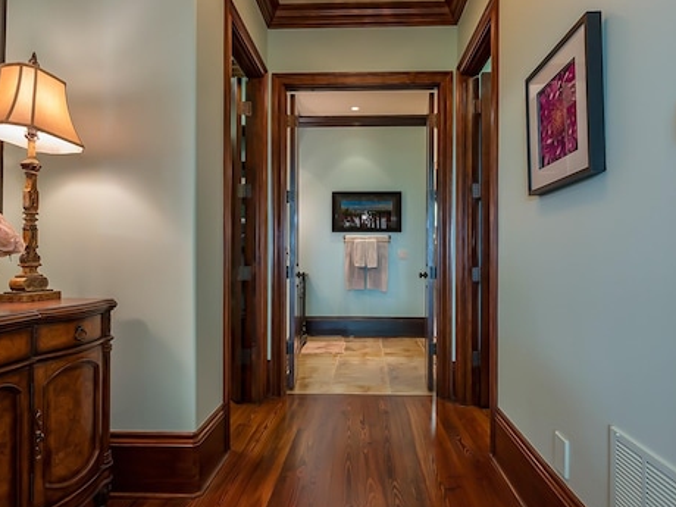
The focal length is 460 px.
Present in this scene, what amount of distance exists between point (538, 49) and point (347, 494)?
196cm

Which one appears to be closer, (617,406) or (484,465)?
(617,406)

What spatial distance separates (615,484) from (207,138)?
191cm

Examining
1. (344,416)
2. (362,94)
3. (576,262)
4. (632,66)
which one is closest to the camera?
(632,66)

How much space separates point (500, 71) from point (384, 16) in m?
1.33

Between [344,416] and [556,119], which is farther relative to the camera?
[344,416]

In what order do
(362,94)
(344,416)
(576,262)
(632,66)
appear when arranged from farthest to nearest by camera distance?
(362,94), (344,416), (576,262), (632,66)

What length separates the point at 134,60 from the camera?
1.90 m

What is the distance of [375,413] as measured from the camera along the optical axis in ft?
9.81

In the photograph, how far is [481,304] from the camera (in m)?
3.22

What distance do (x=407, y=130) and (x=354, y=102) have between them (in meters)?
1.28

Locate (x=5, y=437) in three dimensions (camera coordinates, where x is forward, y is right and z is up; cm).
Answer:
(128, -96, -53)

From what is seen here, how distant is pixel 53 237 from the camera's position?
1906mm

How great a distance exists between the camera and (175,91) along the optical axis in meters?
1.91

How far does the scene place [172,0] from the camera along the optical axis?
189 cm

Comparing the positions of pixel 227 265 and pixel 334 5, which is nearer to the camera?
pixel 227 265

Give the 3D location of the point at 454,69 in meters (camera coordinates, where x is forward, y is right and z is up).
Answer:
(3.34, 0.83, 1.32)

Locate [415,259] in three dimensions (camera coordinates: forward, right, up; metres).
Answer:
(5.90, 0.95, -0.07)

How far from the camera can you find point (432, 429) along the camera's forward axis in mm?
2748

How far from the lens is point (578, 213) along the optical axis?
1535 mm

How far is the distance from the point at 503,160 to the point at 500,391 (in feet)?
3.67

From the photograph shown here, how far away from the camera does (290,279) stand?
3483mm

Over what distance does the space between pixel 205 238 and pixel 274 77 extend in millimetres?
1778
